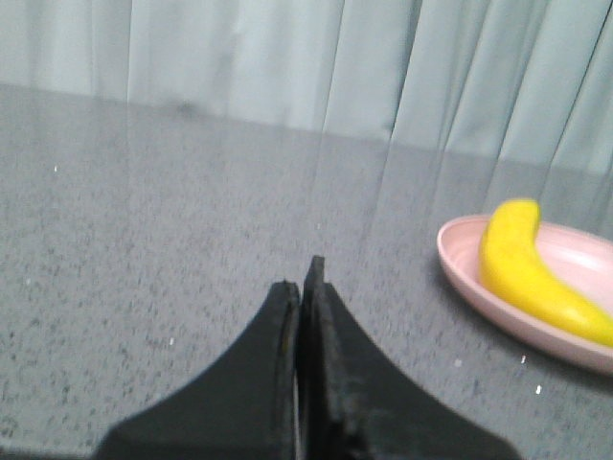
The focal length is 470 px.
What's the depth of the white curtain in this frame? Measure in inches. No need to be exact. 30 inches
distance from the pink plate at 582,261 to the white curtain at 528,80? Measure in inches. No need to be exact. 18 inches
